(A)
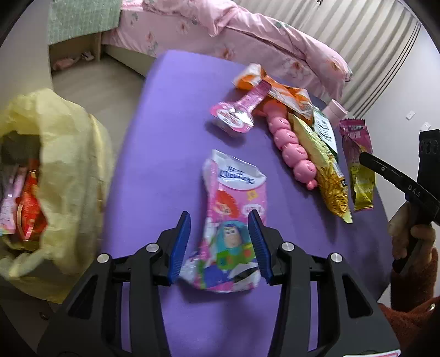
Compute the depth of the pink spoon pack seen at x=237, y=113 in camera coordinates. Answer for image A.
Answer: approximately 19 cm
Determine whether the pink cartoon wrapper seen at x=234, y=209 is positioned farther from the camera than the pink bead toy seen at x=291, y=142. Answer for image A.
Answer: nope
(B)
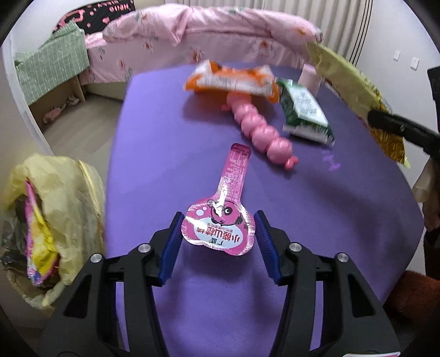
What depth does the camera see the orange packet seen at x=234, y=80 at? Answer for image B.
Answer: approximately 23 cm
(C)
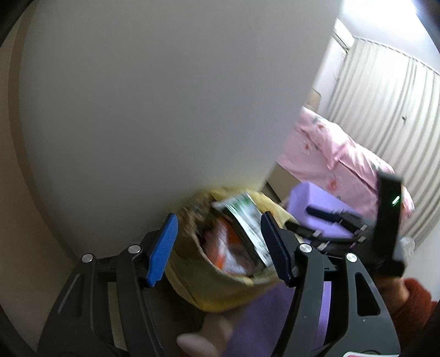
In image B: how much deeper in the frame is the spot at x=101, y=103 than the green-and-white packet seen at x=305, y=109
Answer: approximately 92 cm
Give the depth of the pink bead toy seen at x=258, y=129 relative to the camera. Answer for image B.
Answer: approximately 19 cm
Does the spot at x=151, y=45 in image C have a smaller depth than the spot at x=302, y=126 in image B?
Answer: yep
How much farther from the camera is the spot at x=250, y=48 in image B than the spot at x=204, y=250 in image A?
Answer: 39 cm
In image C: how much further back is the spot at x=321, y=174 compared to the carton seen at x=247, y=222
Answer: approximately 60 cm
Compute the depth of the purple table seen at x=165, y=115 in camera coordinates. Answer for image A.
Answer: approximately 18 cm
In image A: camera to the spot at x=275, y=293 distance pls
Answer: approximately 11 cm
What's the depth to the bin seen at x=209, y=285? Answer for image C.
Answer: approximately 20 cm
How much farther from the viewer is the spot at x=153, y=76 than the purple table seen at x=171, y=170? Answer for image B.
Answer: approximately 15 cm
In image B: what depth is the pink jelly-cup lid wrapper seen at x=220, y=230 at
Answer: approximately 11 cm
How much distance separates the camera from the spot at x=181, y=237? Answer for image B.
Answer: approximately 11 cm
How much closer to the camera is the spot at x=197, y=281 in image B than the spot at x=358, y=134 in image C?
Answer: 180 cm
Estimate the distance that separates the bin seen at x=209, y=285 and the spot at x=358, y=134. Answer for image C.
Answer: approximately 293 cm
